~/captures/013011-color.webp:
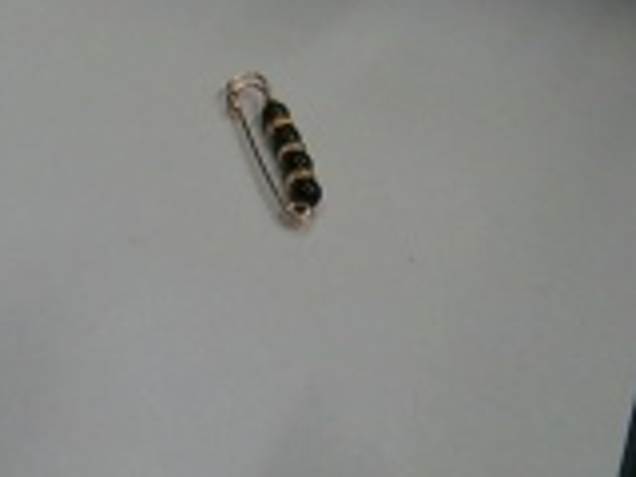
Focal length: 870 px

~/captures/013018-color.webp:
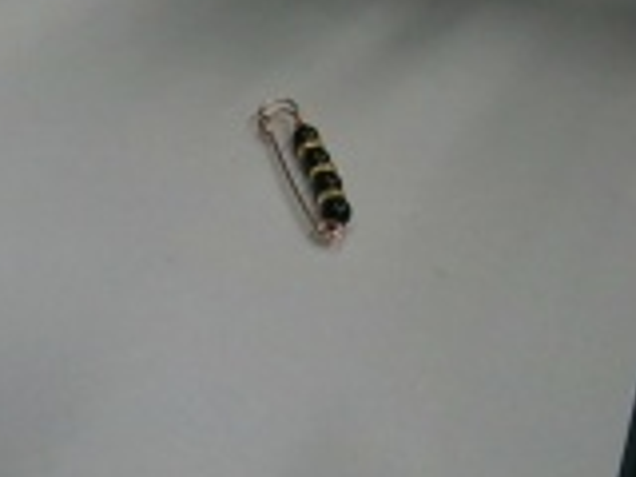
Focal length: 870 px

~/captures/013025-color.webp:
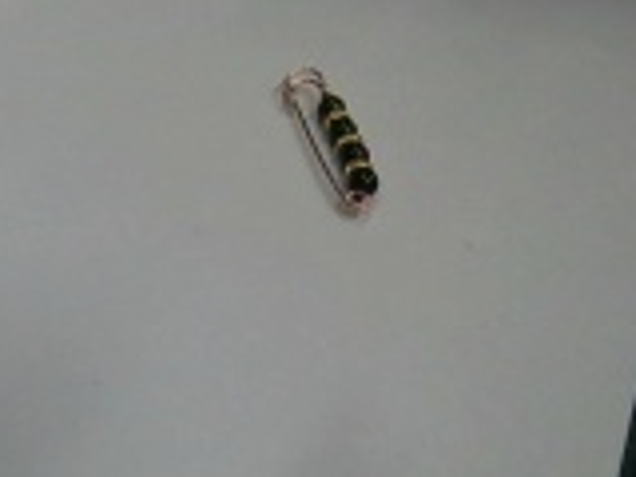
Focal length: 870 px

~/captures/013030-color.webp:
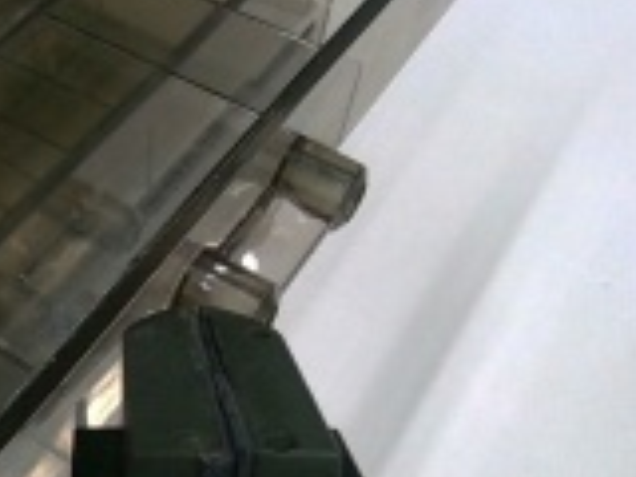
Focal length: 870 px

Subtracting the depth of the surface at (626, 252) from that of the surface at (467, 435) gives -5 cm.
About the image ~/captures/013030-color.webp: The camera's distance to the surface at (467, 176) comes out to 26 cm.
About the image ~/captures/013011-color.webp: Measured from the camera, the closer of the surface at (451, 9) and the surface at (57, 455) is the surface at (57, 455).
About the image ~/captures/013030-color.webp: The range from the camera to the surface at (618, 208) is 26 cm.
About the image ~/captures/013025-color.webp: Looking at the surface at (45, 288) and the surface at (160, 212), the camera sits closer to the surface at (45, 288).
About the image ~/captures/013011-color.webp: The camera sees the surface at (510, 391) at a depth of 21 cm.
